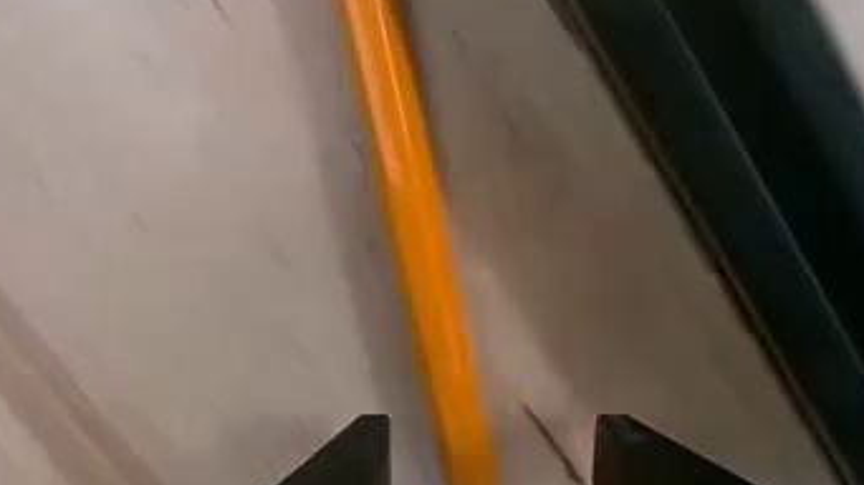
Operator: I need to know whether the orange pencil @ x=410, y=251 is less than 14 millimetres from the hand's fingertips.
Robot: nope
